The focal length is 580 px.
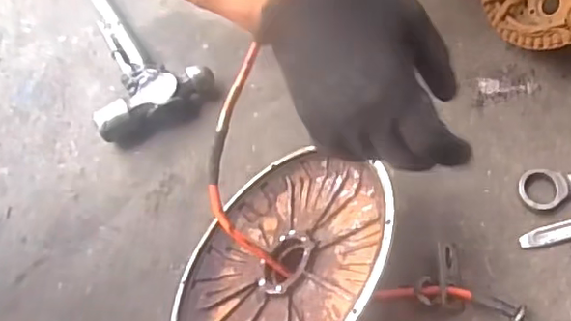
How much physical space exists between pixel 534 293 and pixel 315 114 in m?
0.307

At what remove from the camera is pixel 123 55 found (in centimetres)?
66.4

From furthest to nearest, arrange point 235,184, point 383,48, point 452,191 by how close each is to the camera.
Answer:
point 235,184, point 452,191, point 383,48

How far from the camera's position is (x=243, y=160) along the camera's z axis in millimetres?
615

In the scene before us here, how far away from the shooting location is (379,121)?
0.324 meters

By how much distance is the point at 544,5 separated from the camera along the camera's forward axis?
0.558 m

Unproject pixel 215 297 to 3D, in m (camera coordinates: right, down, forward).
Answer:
(-0.056, 0.118, 0.547)

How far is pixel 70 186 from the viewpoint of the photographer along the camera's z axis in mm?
643

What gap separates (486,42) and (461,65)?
0.041 m

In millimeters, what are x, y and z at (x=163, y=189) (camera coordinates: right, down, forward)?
(-117, 26, 626)

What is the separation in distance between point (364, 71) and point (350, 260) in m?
0.199

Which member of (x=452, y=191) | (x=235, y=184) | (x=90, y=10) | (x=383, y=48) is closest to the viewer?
(x=383, y=48)

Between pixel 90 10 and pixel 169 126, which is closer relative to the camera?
pixel 169 126

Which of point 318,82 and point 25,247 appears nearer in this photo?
point 318,82

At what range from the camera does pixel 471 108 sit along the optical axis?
23.24 inches

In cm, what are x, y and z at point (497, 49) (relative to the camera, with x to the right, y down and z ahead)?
(23.5, -12.3, 60.9)

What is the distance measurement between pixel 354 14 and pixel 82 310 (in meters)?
0.420

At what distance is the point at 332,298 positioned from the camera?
45.1cm

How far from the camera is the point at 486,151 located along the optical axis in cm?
57.0

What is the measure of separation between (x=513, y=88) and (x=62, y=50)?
19.86 inches

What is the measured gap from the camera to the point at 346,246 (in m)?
0.472

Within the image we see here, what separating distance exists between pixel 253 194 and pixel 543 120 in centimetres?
30.9

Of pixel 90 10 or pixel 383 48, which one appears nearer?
pixel 383 48
